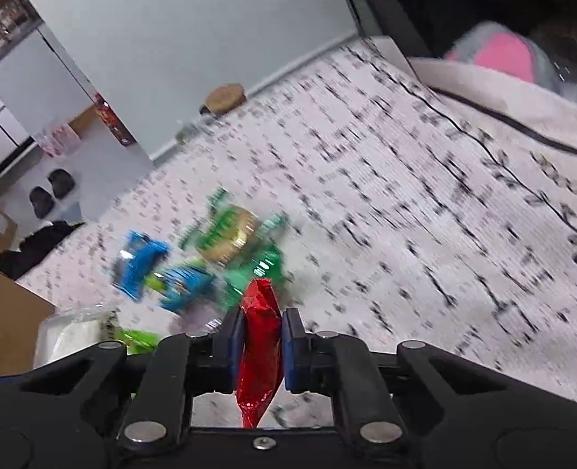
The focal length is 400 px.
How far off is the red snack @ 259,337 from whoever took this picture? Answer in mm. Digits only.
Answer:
131
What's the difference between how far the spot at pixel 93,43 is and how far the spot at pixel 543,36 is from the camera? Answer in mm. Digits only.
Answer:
818
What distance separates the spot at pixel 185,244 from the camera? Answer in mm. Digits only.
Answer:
336
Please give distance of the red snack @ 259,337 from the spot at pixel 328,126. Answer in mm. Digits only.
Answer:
263
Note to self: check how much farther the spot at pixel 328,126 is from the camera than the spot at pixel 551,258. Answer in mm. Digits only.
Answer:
172
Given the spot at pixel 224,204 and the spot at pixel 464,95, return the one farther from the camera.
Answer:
spot at pixel 224,204
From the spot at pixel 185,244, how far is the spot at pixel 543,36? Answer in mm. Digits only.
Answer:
379
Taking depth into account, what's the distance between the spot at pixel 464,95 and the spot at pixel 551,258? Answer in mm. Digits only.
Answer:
158
